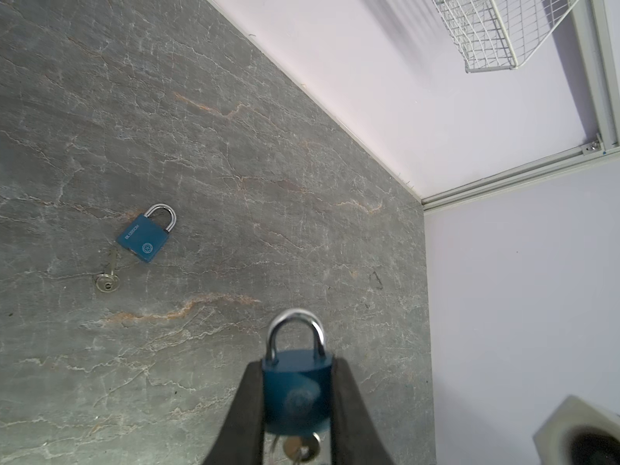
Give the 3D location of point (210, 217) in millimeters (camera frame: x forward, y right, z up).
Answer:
(335, -132, 19)

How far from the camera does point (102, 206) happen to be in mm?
255

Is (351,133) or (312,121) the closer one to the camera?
(312,121)

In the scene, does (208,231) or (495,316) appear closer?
(208,231)

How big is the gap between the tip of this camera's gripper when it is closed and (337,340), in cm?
37.7

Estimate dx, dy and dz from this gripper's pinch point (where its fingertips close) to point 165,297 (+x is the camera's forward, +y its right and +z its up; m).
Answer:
(0.184, -0.153, -0.017)

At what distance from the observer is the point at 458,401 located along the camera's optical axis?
1.984 feet

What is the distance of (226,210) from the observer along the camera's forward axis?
0.353m

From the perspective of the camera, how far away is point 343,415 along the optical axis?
0.229ft

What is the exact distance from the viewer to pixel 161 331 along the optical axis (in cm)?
27.0

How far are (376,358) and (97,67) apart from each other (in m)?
0.589

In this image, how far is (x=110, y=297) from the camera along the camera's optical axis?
0.804 ft

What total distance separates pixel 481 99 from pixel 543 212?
0.300m

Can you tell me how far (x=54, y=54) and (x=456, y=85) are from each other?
0.634 m

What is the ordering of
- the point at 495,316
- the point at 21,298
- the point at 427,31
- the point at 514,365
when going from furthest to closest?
1. the point at 495,316
2. the point at 514,365
3. the point at 427,31
4. the point at 21,298

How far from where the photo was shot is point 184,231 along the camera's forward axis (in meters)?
0.308

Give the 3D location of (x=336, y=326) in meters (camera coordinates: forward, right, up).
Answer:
(0.453, 0.043, -0.150)

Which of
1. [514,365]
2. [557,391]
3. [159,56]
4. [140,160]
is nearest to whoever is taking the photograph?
[140,160]

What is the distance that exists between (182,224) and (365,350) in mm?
380

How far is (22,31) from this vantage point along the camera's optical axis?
237 mm

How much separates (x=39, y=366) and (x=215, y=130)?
1.009 feet

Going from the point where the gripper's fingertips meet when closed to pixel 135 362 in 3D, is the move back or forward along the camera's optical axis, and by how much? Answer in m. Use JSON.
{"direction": "forward", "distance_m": 0.154}

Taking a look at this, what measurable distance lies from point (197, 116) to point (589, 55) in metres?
0.615

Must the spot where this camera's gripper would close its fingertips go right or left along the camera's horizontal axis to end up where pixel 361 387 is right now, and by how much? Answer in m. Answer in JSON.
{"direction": "right", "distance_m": 0.094}

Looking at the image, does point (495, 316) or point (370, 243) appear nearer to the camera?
point (370, 243)

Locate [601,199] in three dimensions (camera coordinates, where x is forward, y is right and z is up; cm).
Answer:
(59.3, 60.7, 6.6)

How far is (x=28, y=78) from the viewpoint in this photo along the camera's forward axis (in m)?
0.234
